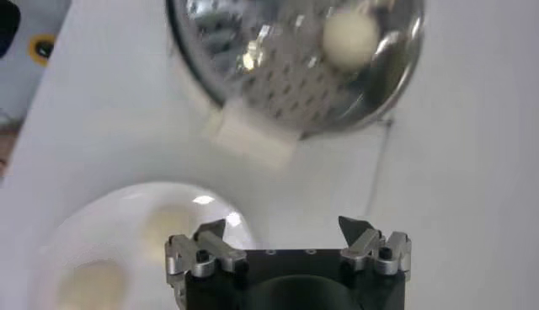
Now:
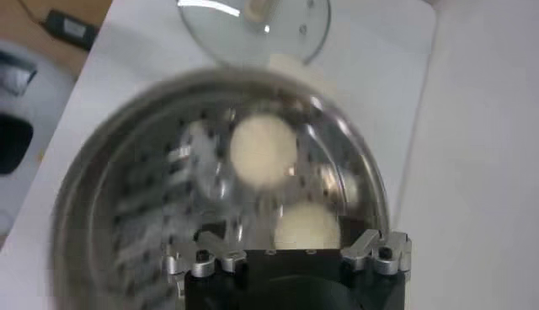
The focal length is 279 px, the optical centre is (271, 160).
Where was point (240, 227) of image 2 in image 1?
[298, 20]
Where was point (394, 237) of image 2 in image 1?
on the gripper
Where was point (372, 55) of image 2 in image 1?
out of view
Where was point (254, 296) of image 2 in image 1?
on the gripper
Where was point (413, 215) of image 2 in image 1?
[417, 84]
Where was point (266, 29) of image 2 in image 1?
out of view
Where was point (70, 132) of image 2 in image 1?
out of view
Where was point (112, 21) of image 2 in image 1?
out of view
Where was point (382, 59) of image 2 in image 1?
out of view
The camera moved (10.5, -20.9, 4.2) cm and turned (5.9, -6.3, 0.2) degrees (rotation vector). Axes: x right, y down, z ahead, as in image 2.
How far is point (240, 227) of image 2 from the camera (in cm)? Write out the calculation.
Match in image 1: (298, 20)
Lens distortion: small
With the camera's turn undone = (298, 20) rotated by (-5.9, 6.3, -0.2) degrees = (327, 52)
Parallax in y = 52 - 227 = -175 px
Pixels from centre = 52 - 160 = -108 px
Depth = (focal length × move down - pixels from centre × move ahead) / parallax = (279 × (-20.9) - (-108) × 4.2) / (-175) = (-5831.1 - (-453.6)) / (-175) = -5377.5 / (-175) = 30.7 cm
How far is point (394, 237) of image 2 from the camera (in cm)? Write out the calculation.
Match in image 1: it moves with the camera, so can't triangulate
Estimated depth ≈ 17.4 cm
